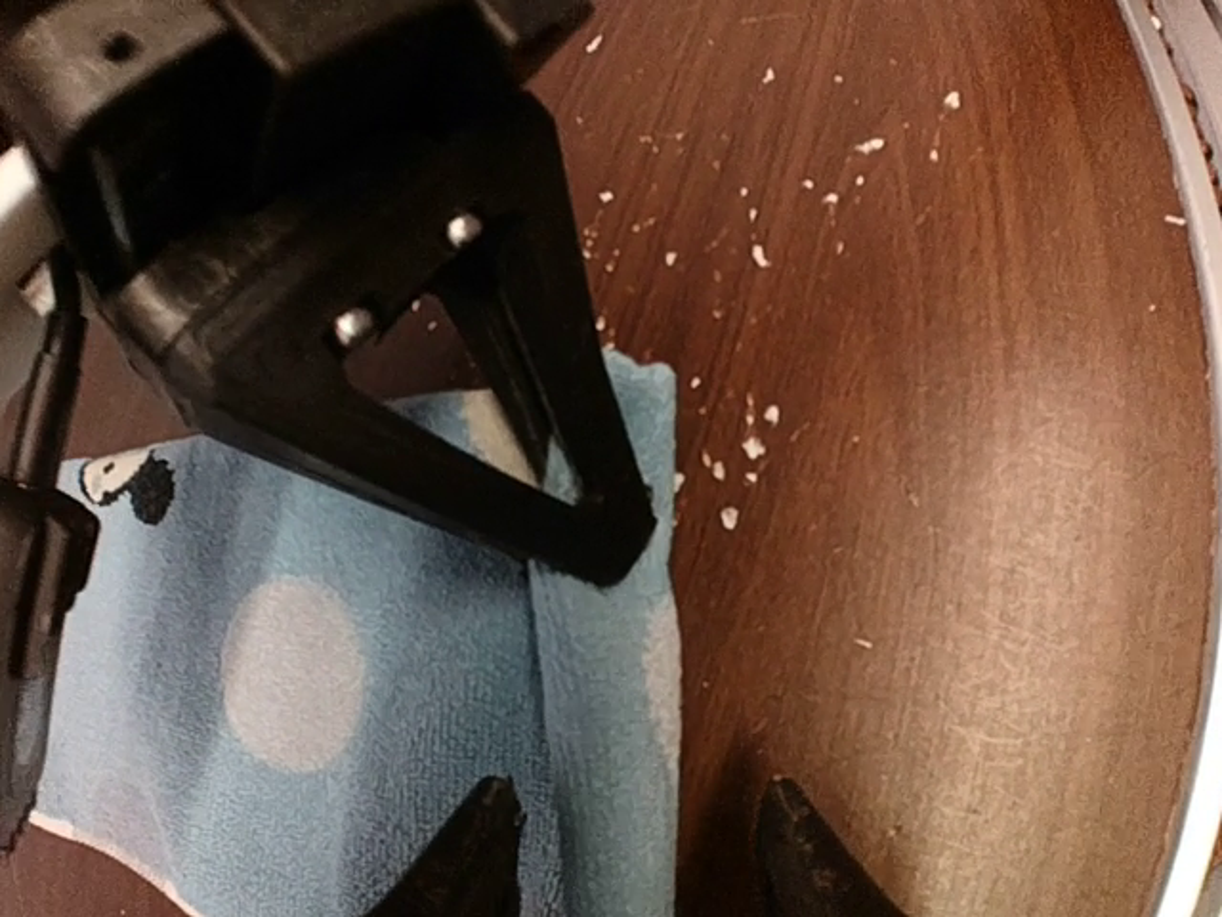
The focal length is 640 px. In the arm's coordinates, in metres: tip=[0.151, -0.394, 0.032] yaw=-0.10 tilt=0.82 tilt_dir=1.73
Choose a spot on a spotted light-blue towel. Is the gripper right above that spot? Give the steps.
Spotted light-blue towel: at (298, 667)
Going straight down, the gripper lands at: (643, 805)
Error right in the picture ≈ -0.077 m
Error up in the picture ≈ 0.021 m
Picture right, in the arm's axes = (cos(yaw), sin(yaw)) = (cos(-0.10), sin(-0.10)) = (0.995, -0.100)
Picture up, in the arm's axes = (-sin(yaw), cos(yaw)) = (0.100, 0.995)
Move = error right × picture right + error up × picture up = -0.077 × (0.995, -0.100) + 0.021 × (0.100, 0.995) = (-0.075, 0.029) m
New position = tip + move = (0.151, -0.394) + (-0.075, 0.029) = (0.076, -0.365) m
Distance to move = √((-0.075)² + 0.029²) = 0.080 m
Lined up (within 0.02 m)? 0.080 ≥ 0.02, so no
